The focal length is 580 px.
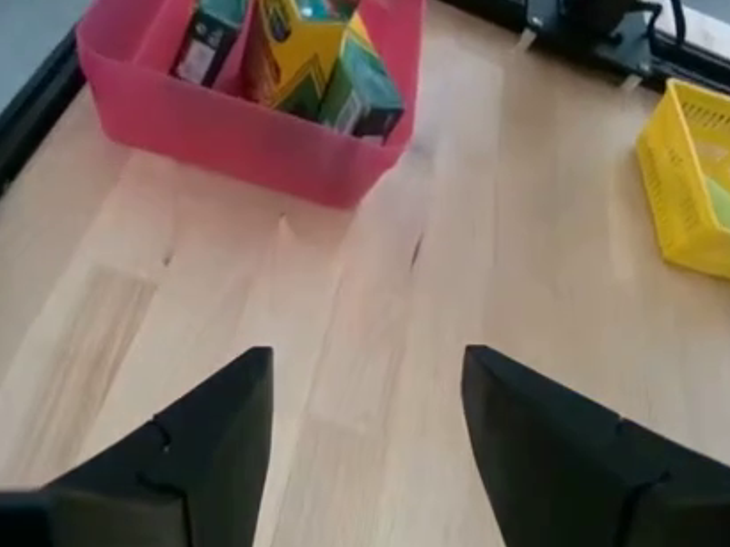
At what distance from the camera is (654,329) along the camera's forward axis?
0.40 meters

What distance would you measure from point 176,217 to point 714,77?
559 millimetres

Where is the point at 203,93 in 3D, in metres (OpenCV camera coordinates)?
(-0.082, -0.091, 0.286)

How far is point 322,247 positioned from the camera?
0.34 meters

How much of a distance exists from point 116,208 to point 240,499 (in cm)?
27.1

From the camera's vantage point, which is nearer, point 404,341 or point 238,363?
point 238,363

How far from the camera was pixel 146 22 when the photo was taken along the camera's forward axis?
1.208 feet

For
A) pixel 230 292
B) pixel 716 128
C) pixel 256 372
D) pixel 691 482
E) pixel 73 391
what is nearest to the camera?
pixel 691 482

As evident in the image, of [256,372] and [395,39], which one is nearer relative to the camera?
[256,372]

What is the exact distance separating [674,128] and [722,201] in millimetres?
89

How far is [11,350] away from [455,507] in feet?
0.74

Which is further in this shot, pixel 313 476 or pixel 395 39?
pixel 395 39

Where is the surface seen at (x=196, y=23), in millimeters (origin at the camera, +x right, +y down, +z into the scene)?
(-93, -137, 309)

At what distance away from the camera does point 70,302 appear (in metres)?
0.28

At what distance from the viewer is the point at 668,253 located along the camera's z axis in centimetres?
43.4

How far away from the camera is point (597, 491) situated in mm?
67

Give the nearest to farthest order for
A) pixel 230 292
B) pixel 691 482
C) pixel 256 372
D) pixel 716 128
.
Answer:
pixel 691 482 < pixel 256 372 < pixel 230 292 < pixel 716 128

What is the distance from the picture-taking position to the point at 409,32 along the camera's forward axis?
0.42 metres

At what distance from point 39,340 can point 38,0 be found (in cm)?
156.7

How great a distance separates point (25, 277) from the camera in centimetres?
27.4

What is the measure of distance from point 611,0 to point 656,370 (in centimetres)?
32.8

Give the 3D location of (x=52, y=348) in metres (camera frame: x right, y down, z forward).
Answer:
(-0.149, 0.036, 0.262)

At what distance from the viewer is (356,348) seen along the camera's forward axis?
31.6cm
